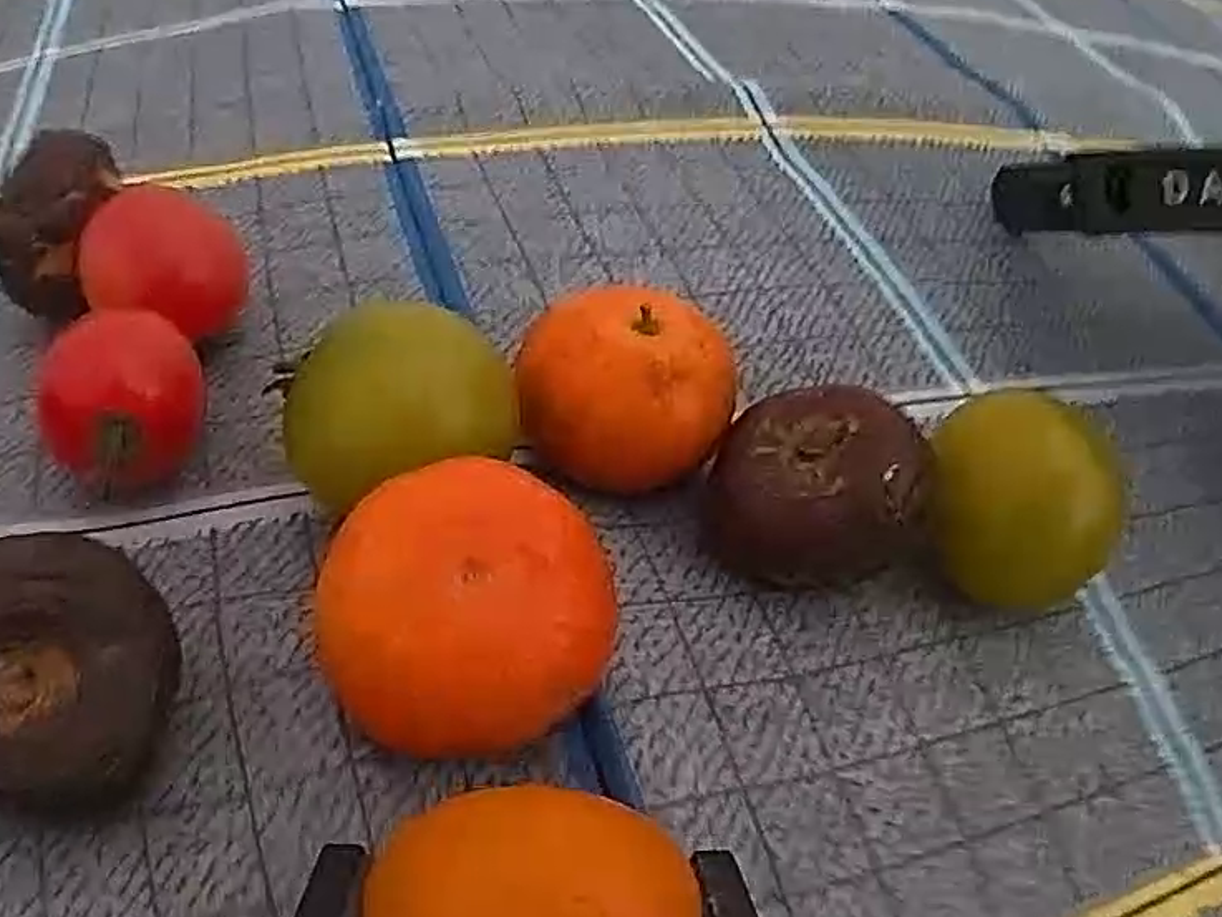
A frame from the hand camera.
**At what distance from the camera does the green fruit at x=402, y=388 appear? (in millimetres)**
Close to 144 mm.

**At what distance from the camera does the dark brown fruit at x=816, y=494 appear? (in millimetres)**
Close to 149 mm.

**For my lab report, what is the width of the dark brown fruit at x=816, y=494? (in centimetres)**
Around 3.5 cm, I'd say.

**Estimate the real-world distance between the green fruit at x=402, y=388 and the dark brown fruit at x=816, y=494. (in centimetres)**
Roughly 6.3 cm in a straight line.

